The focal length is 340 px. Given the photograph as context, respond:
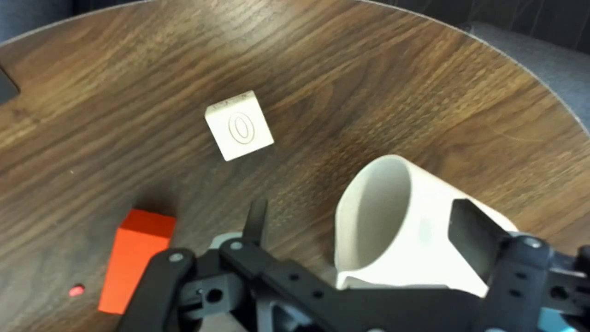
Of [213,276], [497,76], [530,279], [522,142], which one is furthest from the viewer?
[522,142]

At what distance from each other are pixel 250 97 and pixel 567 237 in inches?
12.76

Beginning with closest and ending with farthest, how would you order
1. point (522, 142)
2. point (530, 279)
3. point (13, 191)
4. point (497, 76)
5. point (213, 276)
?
point (530, 279) → point (213, 276) → point (13, 191) → point (497, 76) → point (522, 142)

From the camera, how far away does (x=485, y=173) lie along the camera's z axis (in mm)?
277

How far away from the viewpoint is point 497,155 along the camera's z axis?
0.898 ft

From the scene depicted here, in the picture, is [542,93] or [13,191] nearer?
[13,191]

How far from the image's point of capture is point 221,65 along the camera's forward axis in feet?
0.69

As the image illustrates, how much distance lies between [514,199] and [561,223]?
6.5 cm

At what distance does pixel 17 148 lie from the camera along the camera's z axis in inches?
7.97

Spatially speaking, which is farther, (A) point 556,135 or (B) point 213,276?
(A) point 556,135

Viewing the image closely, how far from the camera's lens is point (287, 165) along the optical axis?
24.1cm

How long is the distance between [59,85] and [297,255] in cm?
19.4

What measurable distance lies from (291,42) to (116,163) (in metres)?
0.14

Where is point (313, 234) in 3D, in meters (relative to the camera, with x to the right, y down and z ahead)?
(0.013, 0.051, 0.264)

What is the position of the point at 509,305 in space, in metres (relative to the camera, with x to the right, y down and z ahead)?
(0.050, 0.033, 0.081)

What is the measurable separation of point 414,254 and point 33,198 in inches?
9.18

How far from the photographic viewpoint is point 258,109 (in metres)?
0.20

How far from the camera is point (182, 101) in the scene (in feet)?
0.70

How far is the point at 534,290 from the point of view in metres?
0.09

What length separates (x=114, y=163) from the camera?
0.22 metres

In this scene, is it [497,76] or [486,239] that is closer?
[486,239]

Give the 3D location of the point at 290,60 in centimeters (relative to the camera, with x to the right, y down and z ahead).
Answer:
(-0.4, -7.0, 21.8)

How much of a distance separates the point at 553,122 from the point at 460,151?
0.08 m
